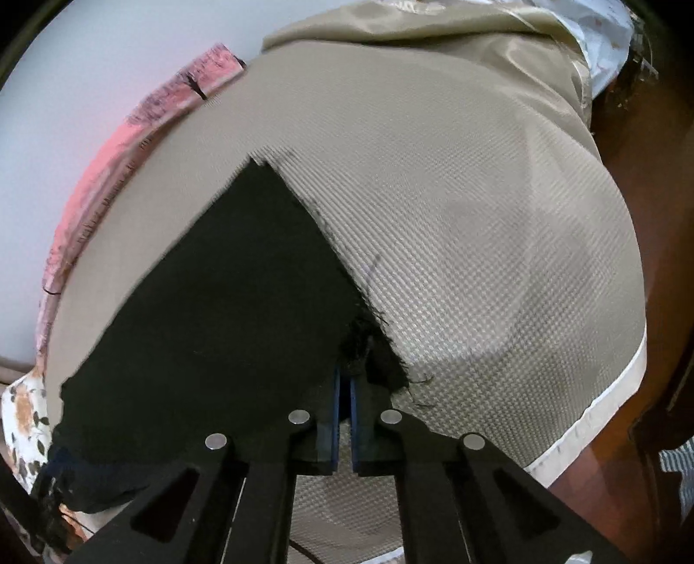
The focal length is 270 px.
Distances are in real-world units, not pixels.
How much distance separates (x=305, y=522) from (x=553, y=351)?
0.577 ft

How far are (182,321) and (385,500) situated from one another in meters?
0.185

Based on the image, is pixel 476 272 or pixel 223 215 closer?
pixel 476 272

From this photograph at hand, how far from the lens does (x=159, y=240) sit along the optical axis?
0.243m

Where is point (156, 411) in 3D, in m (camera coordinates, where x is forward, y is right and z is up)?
(0.159, -0.154, -0.101)

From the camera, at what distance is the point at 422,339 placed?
14.1 centimetres

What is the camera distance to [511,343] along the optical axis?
0.124 meters

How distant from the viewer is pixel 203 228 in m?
0.212

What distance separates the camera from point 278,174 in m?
0.209

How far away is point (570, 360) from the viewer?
10.7 centimetres

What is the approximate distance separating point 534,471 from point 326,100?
0.336 metres

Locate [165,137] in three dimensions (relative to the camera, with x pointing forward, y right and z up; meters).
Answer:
(0.373, -0.341, 0.280)

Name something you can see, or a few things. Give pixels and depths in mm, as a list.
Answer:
- black pants (208, 313): 174 mm

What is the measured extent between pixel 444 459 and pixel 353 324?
0.310ft

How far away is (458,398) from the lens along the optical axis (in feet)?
0.403

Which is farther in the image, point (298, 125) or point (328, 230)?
point (298, 125)

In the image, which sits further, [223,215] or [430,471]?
[223,215]

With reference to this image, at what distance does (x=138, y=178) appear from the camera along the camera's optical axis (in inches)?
13.96
